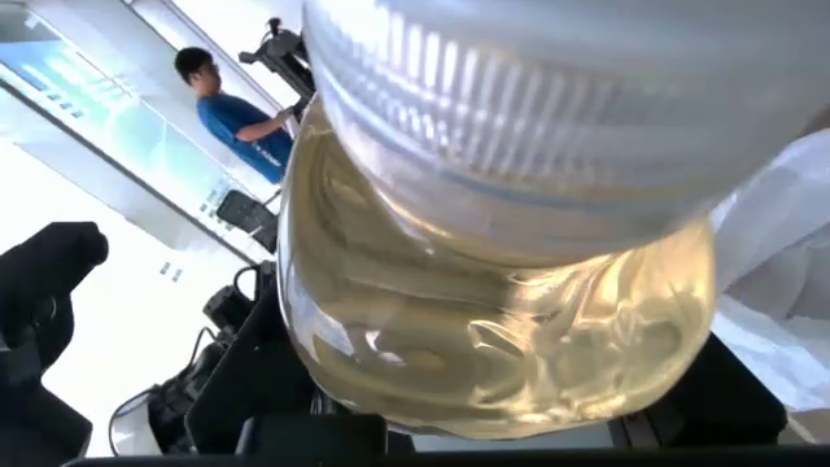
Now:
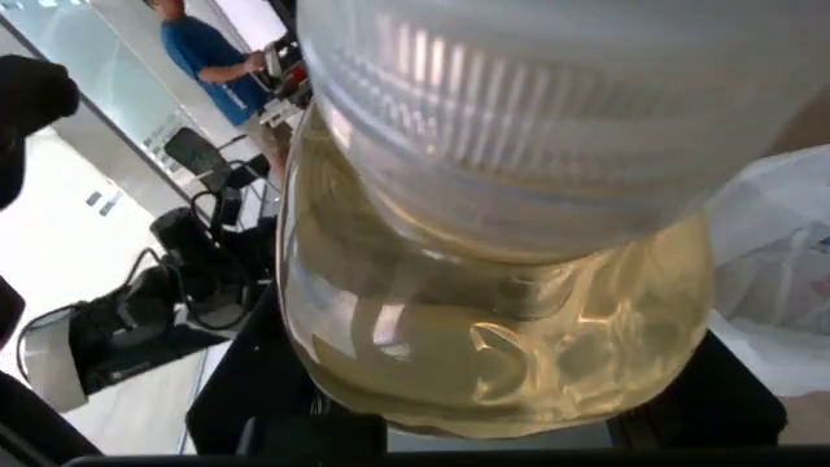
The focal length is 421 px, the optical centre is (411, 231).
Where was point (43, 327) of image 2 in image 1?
[127, 413]
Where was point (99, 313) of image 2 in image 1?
[171, 394]
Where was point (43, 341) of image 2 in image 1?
[128, 425]
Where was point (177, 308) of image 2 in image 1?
hidden
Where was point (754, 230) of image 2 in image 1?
[799, 215]
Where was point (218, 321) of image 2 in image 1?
hidden
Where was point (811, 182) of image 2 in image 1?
out of view
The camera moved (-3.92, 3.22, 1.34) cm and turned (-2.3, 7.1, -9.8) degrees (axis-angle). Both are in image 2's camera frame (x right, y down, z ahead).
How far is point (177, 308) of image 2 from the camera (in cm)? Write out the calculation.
Same point in image 1: hidden, so can't triangulate
Depth ~ 49.3 cm
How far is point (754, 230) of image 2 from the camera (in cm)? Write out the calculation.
Same point in image 1: (799, 215)
Lens distortion: small
With the camera's turn undone = (799, 215) rotated by (2.3, -7.1, 9.8) degrees = (711, 256)
Parallax in x = 711 - 754 = -43 px
Pixels from centre = 711 - 411 = 300 px
Depth = (focal length * move right - pixels from centre * move ahead) / parallax = (421 * (-3.92) - 300 * 1.34) / (-43) = (-1650.32 - 402) / (-43) = -2052.32 / (-43) = 47.7 cm
